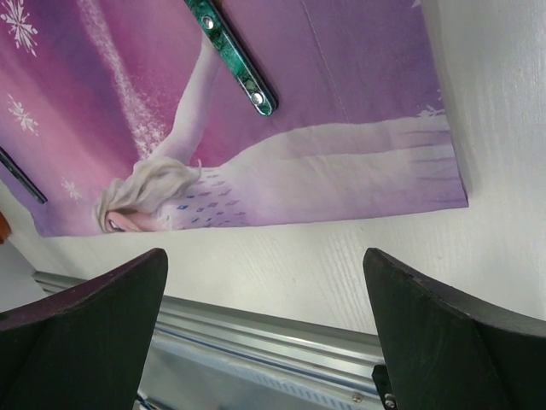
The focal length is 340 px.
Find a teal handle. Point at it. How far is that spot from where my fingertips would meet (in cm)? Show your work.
Where the fingertips would meet: at (264, 253), depth: about 14.9 cm
Teal handle: at (226, 40), depth: about 17.6 cm
Forward = object depth - fingertip depth = 17.6 - 14.9 = 2.7 cm
Right of the fingertips: about -2.1 cm
Down from the fingertips: about -10.9 cm
Distance = sqrt(forward^2 + right^2 + down^2) = sqrt(2.7^2 + (-2.1)^2 + (-10.9)^2) = 11.4 cm
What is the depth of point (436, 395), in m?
0.086
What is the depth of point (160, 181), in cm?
28.4
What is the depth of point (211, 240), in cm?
31.5
